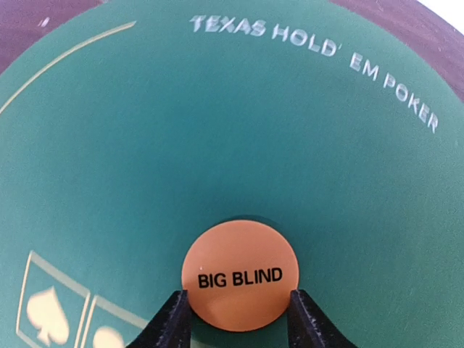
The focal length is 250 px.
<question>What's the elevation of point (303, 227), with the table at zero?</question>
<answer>Its height is 0.0 centimeters.</answer>
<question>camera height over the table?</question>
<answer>The camera is at 10.4 centimeters.</answer>
